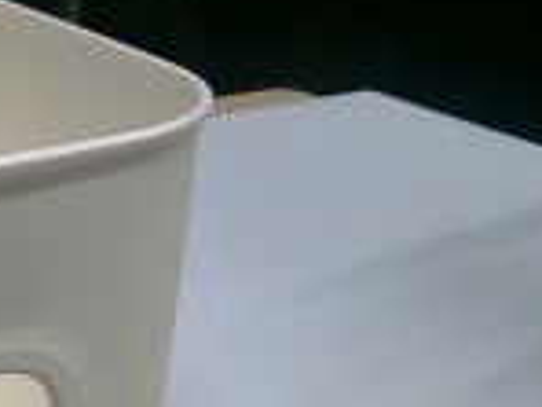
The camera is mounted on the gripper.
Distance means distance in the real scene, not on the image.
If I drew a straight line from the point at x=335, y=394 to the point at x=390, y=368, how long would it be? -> Close to 3.5 cm.
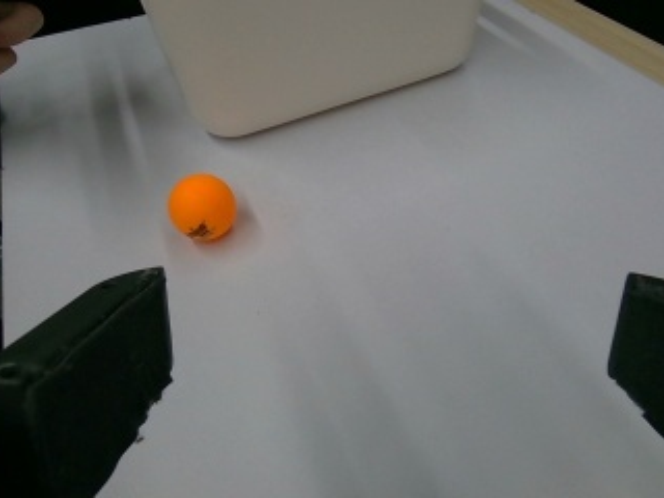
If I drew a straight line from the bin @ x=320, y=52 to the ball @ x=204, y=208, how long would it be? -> Close to 14.2 cm.
